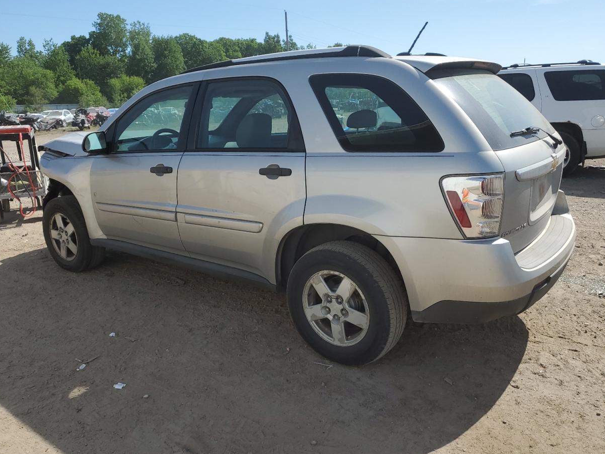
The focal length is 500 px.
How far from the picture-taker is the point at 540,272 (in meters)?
2.81

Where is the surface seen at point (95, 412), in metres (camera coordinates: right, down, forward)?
(-1.18, 1.06, 2.88)

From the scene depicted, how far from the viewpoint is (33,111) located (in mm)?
56648

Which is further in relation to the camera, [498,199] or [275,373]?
[275,373]

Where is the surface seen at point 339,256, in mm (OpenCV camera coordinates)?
(219, 175, 3000)

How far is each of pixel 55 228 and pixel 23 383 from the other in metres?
2.25

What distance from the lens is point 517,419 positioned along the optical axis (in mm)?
2699

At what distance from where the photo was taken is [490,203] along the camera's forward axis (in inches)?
102

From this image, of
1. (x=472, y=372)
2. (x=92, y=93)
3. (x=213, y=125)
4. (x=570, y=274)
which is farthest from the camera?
(x=92, y=93)

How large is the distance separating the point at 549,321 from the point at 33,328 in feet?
12.9

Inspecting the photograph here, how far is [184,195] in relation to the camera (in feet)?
12.5

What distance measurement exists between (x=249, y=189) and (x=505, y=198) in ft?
5.35

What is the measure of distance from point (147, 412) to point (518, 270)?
2.20 metres

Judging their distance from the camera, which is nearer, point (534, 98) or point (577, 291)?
point (577, 291)

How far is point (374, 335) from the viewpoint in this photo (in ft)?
9.77

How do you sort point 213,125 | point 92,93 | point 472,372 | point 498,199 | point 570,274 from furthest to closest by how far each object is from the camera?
point 92,93, point 570,274, point 213,125, point 472,372, point 498,199

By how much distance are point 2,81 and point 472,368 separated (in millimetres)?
74234

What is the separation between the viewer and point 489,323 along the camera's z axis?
3709 mm

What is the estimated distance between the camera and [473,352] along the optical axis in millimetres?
3369

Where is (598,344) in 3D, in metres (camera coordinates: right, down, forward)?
(2.01, 0.80, 3.40)

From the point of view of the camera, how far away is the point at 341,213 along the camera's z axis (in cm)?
297

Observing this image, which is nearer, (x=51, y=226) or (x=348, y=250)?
(x=348, y=250)

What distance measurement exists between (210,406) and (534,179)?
7.45ft
